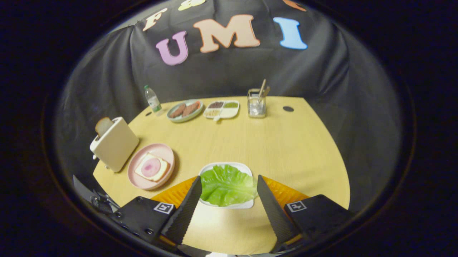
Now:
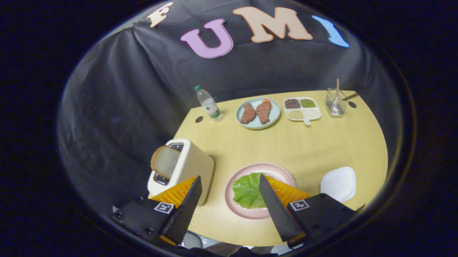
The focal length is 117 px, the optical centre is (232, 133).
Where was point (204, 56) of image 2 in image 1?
[167, 62]
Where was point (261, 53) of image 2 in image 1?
[208, 61]
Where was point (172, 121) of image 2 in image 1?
[133, 115]
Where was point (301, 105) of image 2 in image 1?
[222, 106]
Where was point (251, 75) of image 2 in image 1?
[197, 81]
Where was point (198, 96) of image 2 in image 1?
[146, 93]
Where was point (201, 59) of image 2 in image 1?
[164, 65]
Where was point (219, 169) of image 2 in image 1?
[139, 148]
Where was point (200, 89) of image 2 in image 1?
[148, 88]
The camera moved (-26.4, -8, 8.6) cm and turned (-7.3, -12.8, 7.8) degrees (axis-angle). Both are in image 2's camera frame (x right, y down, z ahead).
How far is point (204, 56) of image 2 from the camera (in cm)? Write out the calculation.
Same point in image 1: (167, 62)
Lens distortion: too large to triangulate
Depth ≈ 55.4 cm
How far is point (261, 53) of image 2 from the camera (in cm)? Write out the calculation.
Same point in image 1: (208, 61)
Lens distortion: too large to triangulate
Depth ≈ 48.5 cm
